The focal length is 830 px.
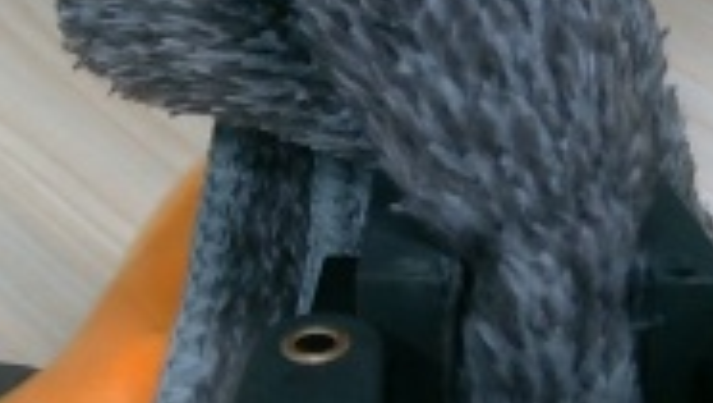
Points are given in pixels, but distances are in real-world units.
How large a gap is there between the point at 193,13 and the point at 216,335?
0.041 m

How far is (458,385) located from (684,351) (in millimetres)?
21

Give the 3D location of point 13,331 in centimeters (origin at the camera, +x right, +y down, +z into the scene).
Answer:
(-9.0, 3.4, 23.2)

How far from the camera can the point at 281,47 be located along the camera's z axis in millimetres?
89

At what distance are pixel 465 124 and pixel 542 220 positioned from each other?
1.1 centimetres

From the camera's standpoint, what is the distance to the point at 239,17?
0.088 metres

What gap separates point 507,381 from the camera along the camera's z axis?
0.242 feet

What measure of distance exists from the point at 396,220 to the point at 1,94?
0.217m

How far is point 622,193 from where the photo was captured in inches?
3.01

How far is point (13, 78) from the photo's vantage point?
0.266 meters

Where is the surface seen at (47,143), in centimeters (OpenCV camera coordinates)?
(-9.0, -1.7, 25.5)

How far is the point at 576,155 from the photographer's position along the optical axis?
0.242 feet

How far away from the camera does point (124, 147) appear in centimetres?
25.1

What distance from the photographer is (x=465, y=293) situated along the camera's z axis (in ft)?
0.255

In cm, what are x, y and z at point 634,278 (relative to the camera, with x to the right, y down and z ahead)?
(2.6, 0.7, 7.5)

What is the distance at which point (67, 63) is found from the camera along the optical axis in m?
0.267

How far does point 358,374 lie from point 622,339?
0.024m
